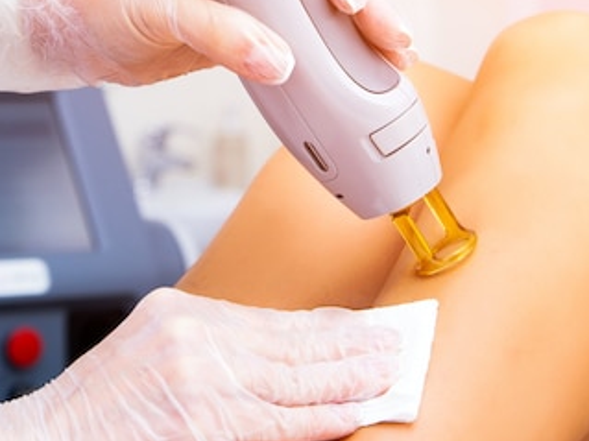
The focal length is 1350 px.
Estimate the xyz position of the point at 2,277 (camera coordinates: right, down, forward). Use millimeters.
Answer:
(-351, 69, 1615)

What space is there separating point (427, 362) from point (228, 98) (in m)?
1.92

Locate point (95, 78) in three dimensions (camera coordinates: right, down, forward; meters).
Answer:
(-0.14, -0.10, 0.95)

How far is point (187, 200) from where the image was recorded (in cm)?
216

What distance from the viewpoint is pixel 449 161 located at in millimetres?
904

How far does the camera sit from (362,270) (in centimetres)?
93

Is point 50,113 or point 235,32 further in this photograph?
point 50,113

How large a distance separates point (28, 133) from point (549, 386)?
1105 millimetres

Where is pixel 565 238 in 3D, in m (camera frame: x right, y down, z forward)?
(0.16, 0.01, 0.81)

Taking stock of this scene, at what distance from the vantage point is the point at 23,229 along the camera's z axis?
171cm

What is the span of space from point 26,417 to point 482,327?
261mm

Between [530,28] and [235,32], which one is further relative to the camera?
[530,28]

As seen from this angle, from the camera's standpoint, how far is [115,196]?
1.75 meters

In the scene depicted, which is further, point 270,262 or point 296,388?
point 270,262

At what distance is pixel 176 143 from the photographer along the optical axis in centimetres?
262

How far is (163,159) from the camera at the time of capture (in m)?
2.36

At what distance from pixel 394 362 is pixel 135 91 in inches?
75.4

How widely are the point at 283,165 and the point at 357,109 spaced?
0.86 feet

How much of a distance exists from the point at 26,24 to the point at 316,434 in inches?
14.9

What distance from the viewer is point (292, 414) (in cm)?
73

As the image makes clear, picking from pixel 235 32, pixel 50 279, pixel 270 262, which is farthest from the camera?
pixel 50 279

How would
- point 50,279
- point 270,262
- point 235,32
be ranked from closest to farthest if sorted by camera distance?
point 235,32
point 270,262
point 50,279

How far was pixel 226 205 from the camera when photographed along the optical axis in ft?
6.77
